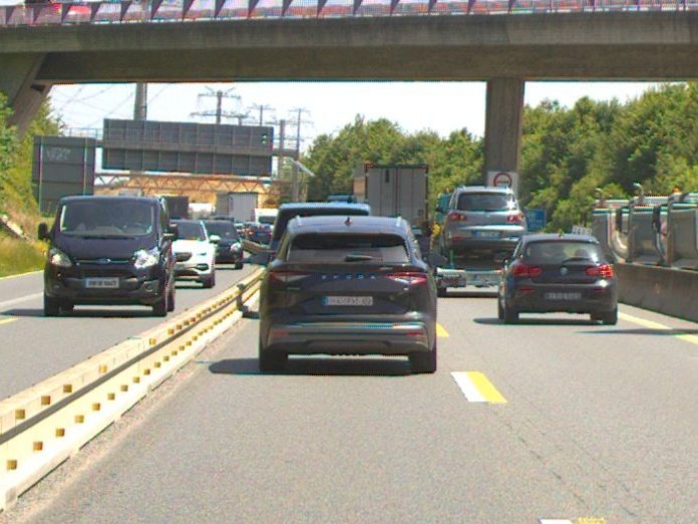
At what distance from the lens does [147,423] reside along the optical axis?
25466mm

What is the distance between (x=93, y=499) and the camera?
18.9 meters

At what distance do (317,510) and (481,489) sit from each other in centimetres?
187

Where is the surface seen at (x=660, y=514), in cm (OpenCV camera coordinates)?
(165, 133, 1815)

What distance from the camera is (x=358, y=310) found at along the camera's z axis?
34008mm

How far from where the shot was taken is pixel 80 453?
66.8 feet

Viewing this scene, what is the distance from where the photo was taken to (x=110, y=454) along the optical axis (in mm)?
21975

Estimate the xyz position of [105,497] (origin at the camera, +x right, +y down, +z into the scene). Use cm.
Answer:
(-134, 128, 1889)

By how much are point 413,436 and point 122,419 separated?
2.19m

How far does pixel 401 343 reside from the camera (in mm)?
34185

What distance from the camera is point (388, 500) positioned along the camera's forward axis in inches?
741

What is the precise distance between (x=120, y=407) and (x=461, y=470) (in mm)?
3993

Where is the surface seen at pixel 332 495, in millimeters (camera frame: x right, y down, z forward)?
(-90, 1289, 19104)

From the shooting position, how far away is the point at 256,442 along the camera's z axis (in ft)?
77.6

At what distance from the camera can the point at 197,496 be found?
1893 centimetres
